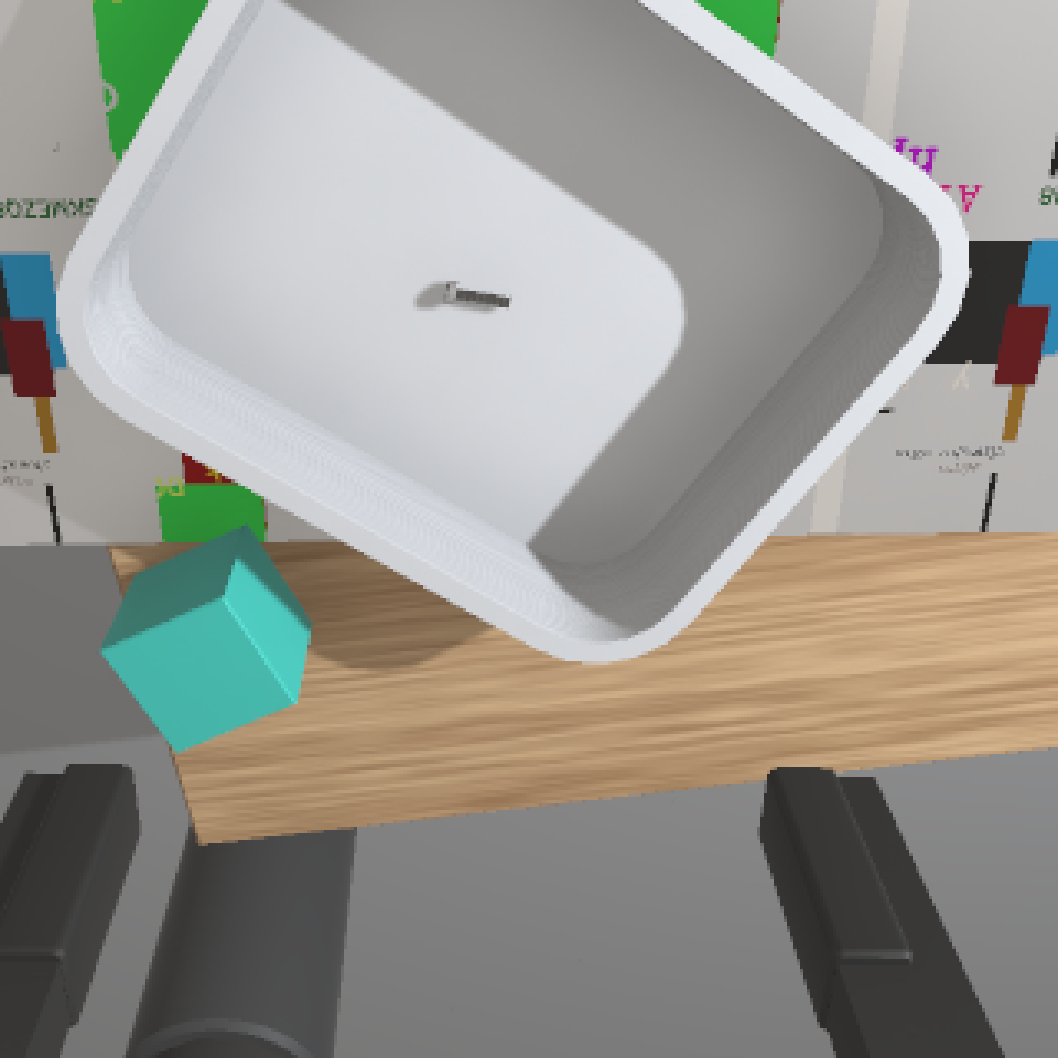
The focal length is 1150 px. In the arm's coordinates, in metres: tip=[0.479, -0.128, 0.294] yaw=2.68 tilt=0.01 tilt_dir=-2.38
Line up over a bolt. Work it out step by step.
Bolt: pixel (474, 295)
Where the gripper would land: (451, 258)
Error right in the image ≈ 0.007 m
Error up in the image ≈ -0.011 m
Image right, in the arm's axes = (cos(yaw), sin(yaw)) = (cos(2.68), sin(2.68)) = (-0.895, 0.445)
Image up, in the arm's axes = (-sin(yaw), cos(yaw)) = (-0.445, -0.895)
Move = error right × image right + error up × image up = 0.007 × (-0.895, 0.445) + (-0.011) × (-0.445, -0.895) = (-0.001, 0.013) m
Target = tip + move = (0.479, -0.128) + (-0.001, 0.013) = (0.478, -0.115) m
Length of the move = √((-0.001)² + 0.013²) = 0.013 m
Lined up to begin with (within 0.02 m)? 0.013 < 0.02, so yes
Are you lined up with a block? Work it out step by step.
Block: pixel (209, 639)
Where the gripper would land: (451, 258)
Error right in the image ≈ -0.077 m
Error up in the image ≈ -0.113 m
Image right, in the arm's axes = (cos(yaw), sin(yaw)) = (cos(2.68), sin(2.68)) = (-0.895, 0.445)
Image up, in the arm's axes = (-sin(yaw), cos(yaw)) = (-0.445, -0.895)
Move = error right × image right + error up × image up = -0.077 × (-0.895, 0.445) + (-0.113) × (-0.445, -0.895) = (0.119, 0.067) m
Target = tip + move = (0.479, -0.128) + (0.119, 0.067) = (0.598, -0.061) m
Length of the move = √(0.119² + 0.067²) = 0.137 m
Lined up (within 0.02 m)? 0.137 ≥ 0.02, so no
